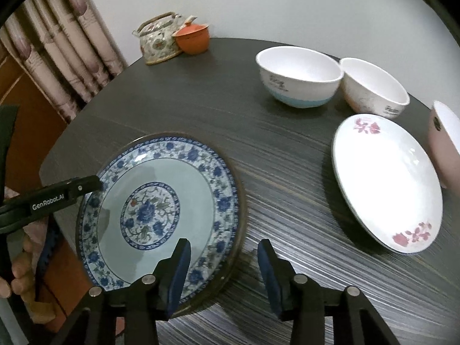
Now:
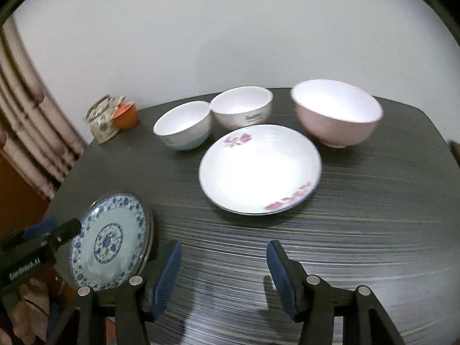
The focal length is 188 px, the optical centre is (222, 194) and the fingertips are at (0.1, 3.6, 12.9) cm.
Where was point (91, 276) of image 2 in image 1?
[112, 262]
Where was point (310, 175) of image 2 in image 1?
[431, 215]
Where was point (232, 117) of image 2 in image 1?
[372, 97]
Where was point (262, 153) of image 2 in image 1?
[389, 158]
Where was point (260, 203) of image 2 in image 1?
[387, 229]
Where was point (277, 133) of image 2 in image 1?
[405, 141]
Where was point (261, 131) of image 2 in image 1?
[390, 130]
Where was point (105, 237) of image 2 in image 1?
[144, 204]
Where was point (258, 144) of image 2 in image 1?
[386, 143]
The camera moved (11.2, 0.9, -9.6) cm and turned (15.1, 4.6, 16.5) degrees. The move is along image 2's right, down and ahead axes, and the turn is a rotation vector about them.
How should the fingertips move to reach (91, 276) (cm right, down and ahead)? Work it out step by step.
Match in image 1: (112, 262)
Lens distortion: too large to triangulate
Estimated depth ≈ 22.0 cm
Right of the camera ≈ -20.6 cm
Down from the camera ≈ 13.0 cm
Offset = (right, down, depth) - fingertips = (-20.6, 13.0, 22.0) - (0.1, 3.6, 12.9) = (-20.7, 9.4, 9.1) cm
Would closing now pinch that exact spot? no
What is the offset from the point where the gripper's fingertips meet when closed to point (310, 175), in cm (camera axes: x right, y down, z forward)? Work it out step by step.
Match in image 1: (431, 215)
Lens distortion: too large to triangulate
Estimated depth ≈ 21.7 cm
Right of the camera ≈ 11.1 cm
Down from the camera ≈ -2.4 cm
Offset = (right, down, depth) - fingertips = (11.1, -2.4, 21.7) - (0.1, 3.6, 12.9) = (11.0, -6.0, 8.8) cm
Would closing now pinch that exact spot? no
